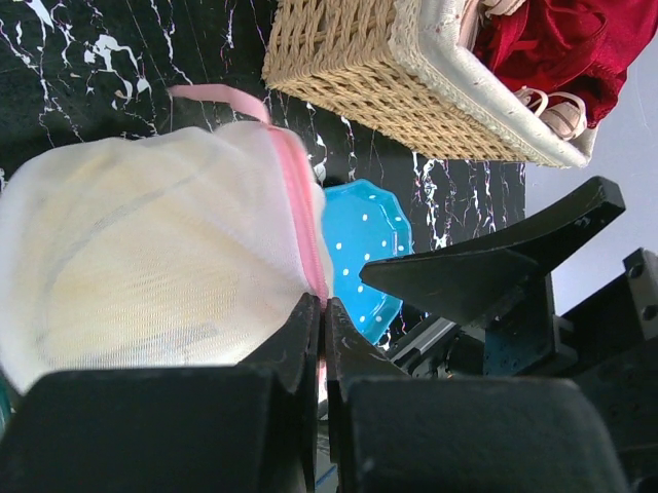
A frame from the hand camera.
depth from camera for point <208, 254>
160 mm.
Is the distance from the camera to point <131, 290> greater than the distance to point <265, 54>? Answer yes or no.
No.
Depth of point <628, 179> from the viewer?
623 mm.
I'm wondering how far point <27, 88> is from point <161, 410>.
289 mm.
110 mm: is point <27, 88> farther than that from the camera? Answer yes or no.
Yes.
Less than 170 mm between the lens and point <216, 55>? Answer yes or no.
No.
